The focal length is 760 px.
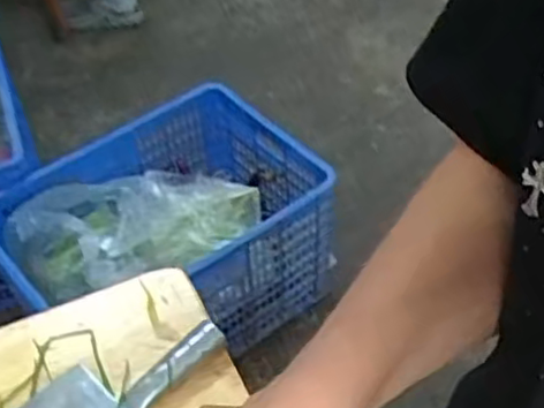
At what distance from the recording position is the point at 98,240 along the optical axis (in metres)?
1.466

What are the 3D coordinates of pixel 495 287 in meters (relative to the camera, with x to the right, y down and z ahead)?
(0.110, 0.041, 0.369)

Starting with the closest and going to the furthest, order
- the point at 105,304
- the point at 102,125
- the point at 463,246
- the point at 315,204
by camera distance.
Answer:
the point at 463,246, the point at 105,304, the point at 315,204, the point at 102,125

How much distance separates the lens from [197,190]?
5.153 ft

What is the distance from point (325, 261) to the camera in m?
1.633

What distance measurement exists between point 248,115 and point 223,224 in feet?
0.796

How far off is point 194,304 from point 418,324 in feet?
1.605

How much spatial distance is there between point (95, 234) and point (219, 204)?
264 mm

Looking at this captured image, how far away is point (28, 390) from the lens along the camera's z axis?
0.742m

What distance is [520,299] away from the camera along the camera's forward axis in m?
0.359

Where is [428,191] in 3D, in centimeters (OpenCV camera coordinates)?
(8.2, -0.6, 39.5)

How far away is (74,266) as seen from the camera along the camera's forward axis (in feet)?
4.710

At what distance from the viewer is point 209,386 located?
28.62 inches

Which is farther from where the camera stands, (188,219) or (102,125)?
(102,125)

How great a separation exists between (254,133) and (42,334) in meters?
0.922

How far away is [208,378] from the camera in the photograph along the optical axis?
731mm

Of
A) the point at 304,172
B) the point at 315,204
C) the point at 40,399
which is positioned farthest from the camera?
the point at 304,172

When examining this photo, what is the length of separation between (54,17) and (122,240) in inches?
39.62

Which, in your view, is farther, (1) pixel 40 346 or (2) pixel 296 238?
(2) pixel 296 238

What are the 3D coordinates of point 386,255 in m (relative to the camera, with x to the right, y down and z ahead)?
(0.058, 0.026, 0.381)

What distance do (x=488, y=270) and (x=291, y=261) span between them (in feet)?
3.852

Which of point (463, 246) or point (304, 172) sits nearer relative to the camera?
point (463, 246)

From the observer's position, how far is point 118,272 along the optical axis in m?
1.418
